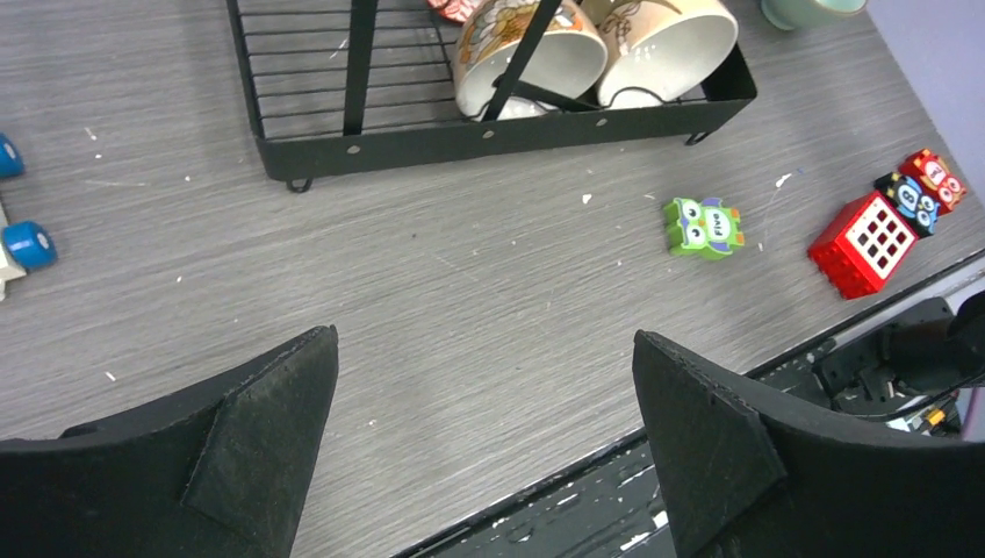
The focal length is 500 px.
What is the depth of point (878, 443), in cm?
6.2
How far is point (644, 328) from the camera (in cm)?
41.7
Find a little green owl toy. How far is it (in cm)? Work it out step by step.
Location: (706, 235)
Endpoints: (704, 200), (704, 257)
Size in the image = 257 - 200 = 57 px
True size: about 5.1 cm
Distance from the camera = focal length * true size / size in the image = 500 * 5.1 / 57 = 44.7 cm
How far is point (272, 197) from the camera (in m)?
0.359
